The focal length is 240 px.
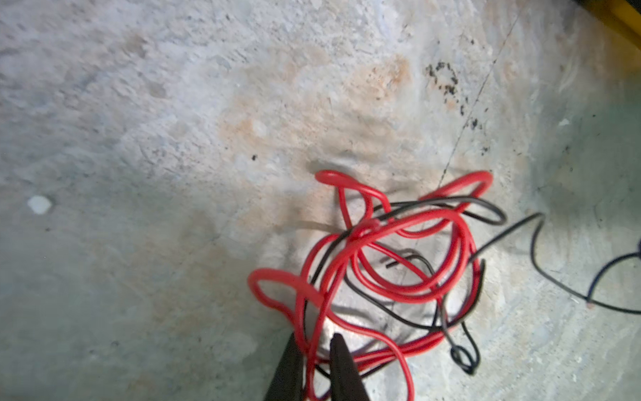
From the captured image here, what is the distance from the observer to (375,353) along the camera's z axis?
0.352 ft

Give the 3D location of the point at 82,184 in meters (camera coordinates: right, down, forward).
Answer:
(-0.073, -0.005, 0.070)

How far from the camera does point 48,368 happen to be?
0.07m

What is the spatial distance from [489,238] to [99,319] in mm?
180

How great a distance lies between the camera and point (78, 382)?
0.07 metres

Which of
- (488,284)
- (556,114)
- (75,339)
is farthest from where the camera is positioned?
(556,114)

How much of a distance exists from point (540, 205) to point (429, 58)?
11.6 centimetres

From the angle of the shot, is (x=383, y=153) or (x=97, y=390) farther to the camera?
(x=383, y=153)

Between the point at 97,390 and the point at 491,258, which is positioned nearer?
the point at 97,390

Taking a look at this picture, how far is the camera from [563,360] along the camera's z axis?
169mm

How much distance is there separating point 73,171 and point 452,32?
170mm

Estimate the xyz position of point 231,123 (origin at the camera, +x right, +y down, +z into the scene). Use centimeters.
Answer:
(-3.3, -2.6, 8.7)

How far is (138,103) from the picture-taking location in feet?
0.25

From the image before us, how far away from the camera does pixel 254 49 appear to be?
0.09m

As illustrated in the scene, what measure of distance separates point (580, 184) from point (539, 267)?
0.223 ft

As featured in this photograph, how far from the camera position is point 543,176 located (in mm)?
158

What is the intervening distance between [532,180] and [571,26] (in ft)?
0.34

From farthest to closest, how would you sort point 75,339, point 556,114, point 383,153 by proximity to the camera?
1. point 556,114
2. point 383,153
3. point 75,339

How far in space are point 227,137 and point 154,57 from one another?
3.2 cm

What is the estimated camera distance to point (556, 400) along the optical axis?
16.6 centimetres

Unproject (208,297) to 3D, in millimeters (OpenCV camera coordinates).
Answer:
(-40, 32, 83)

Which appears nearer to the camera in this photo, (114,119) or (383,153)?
(114,119)

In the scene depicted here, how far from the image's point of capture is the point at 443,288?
0.339ft
